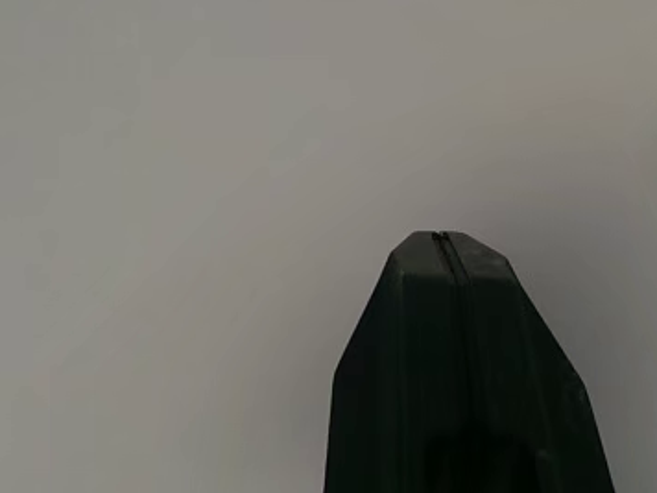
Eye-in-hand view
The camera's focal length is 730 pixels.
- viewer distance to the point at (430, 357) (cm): 8
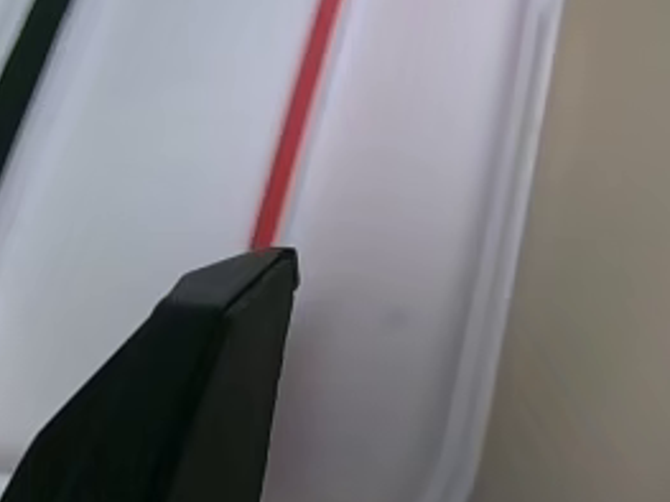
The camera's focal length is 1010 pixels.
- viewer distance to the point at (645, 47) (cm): 17
